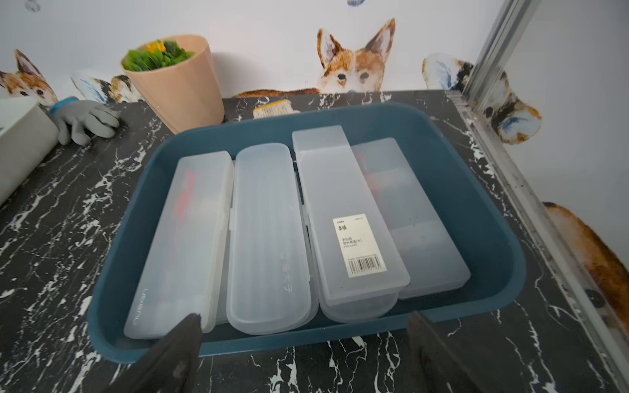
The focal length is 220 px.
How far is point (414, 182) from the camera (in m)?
0.266
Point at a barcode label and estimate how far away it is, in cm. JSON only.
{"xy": [357, 240], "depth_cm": 20.0}
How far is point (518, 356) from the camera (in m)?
0.192
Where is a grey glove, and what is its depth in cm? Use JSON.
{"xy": [82, 113], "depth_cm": 45.3}
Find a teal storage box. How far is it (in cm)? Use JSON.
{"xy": [481, 233], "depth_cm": 20.0}
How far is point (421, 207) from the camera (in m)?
0.246
